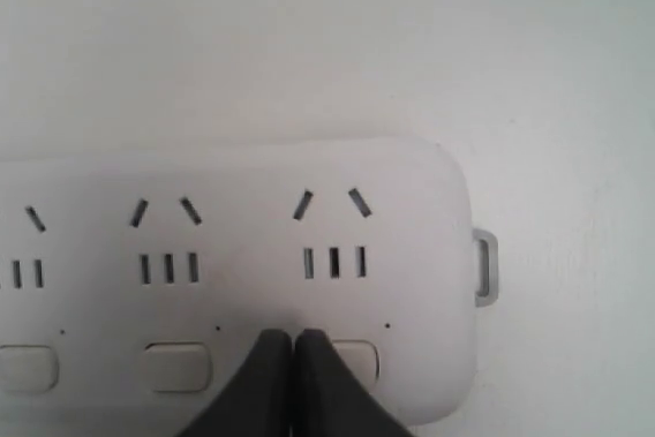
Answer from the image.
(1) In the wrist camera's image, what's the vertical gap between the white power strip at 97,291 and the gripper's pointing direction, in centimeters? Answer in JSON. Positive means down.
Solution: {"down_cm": -1.4}
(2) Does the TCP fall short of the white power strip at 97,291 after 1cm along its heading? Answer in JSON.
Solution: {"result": true}
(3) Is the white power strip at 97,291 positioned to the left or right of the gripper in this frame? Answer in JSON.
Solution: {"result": "left"}
